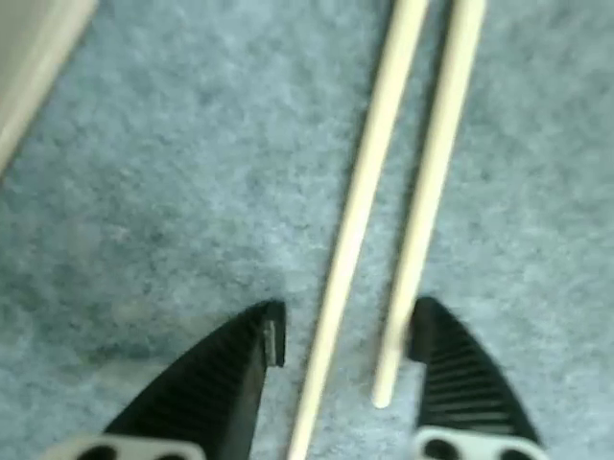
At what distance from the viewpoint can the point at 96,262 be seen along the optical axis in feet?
0.39

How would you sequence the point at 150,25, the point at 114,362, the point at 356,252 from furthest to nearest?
1. the point at 114,362
2. the point at 356,252
3. the point at 150,25

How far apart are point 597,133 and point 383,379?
9.1cm

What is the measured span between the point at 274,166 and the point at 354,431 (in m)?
0.10

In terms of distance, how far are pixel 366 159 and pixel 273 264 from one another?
0.04 m

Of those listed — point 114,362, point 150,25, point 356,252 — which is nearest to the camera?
point 150,25

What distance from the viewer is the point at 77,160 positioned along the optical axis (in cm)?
10.7

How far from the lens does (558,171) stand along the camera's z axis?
0.363 ft

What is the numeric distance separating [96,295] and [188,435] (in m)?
0.06

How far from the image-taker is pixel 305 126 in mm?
103

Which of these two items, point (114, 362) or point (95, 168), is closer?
point (95, 168)

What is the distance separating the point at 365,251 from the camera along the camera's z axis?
0.12 meters

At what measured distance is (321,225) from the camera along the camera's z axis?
0.12m

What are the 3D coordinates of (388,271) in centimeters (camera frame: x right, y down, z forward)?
(2.1, 1.2, 12.6)

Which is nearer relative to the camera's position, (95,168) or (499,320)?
(95,168)

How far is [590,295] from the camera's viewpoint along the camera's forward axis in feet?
0.42

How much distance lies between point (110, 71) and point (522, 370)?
5.81 inches

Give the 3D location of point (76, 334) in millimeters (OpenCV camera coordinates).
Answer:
(-73, 32, 132)

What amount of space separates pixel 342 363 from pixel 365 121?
80mm

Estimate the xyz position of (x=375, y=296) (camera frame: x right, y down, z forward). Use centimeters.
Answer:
(1.8, 2.0, 13.0)

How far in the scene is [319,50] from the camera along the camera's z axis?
95mm

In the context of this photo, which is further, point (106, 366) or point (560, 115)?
point (106, 366)

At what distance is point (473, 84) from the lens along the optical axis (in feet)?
0.33
